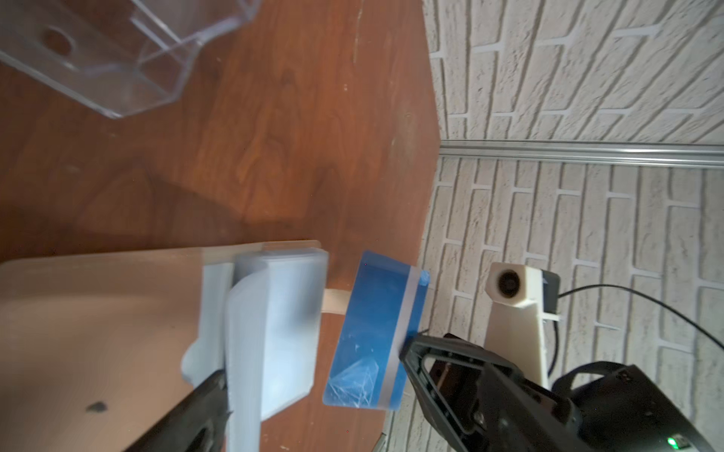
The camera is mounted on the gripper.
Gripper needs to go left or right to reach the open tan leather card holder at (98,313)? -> Left, as far as I can tell.
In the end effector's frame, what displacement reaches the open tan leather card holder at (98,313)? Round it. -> In the gripper frame, the offset from the fingertips to the open tan leather card holder at (98,313) is 9 centimetres left, 2 centimetres up and 1 centimetre forward.
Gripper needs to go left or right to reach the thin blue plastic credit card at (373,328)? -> Right, as far as I can tell.
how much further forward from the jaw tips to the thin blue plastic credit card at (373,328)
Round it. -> Close to 6 centimetres.
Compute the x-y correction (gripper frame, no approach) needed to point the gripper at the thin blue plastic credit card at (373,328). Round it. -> Move 1 centimetre to the right and 4 centimetres down.
